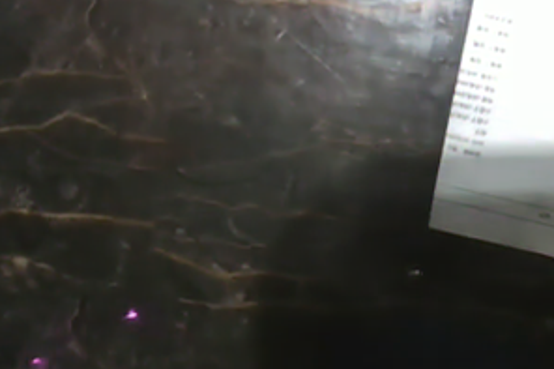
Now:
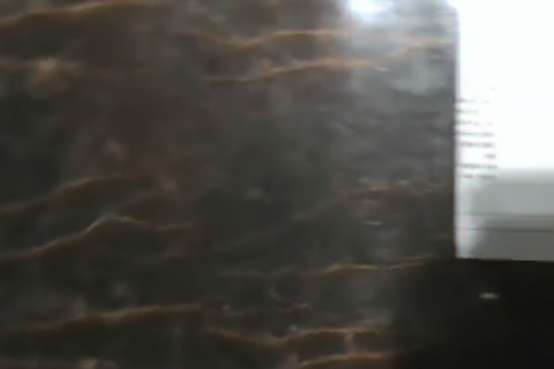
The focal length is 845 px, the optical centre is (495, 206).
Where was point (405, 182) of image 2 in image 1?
[389, 141]
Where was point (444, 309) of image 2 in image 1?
[401, 275]
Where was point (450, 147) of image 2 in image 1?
[442, 115]
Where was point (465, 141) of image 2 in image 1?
[457, 112]
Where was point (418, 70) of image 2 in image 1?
[422, 30]
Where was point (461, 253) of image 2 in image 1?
[433, 224]
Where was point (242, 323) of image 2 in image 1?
[192, 250]
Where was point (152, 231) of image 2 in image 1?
[116, 138]
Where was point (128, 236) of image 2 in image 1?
[89, 139]
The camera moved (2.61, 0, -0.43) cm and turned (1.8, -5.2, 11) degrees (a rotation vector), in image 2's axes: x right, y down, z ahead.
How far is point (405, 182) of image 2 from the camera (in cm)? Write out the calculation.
Match in image 1: (389, 141)
Lens distortion: small
With the camera's turn undone = (389, 141) rotated by (-1.8, 5.2, -11) degrees = (458, 182)
Parallax in x = 458 - 405 = 53 px
Pixels from centre = 458 - 495 = -37 px
Depth = (focal length * move right - pixels from centre * move ahead) / parallax = (845 * 2.61 - (-37) * (-0.43)) / 53 = (2205.45 - 15.91) / 53 = 2189.54 / 53 = 41.3 cm
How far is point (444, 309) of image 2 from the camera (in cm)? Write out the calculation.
Match in image 1: (401, 275)
Lens distortion: small
With the camera's turn undone = (401, 275) rotated by (-1.8, 5.2, -11) degrees = (495, 311)
Parallax in x = 495 - 444 = 51 px
Pixels from centre = 495 - 495 = 0 px
Depth = (focal length * move right - pixels from centre * move ahead) / parallax = (845 * 2.61 - 0 * (-0.43)) / 51 = (2205.45 - 0) / 51 = 2205.45 / 51 = 43.2 cm
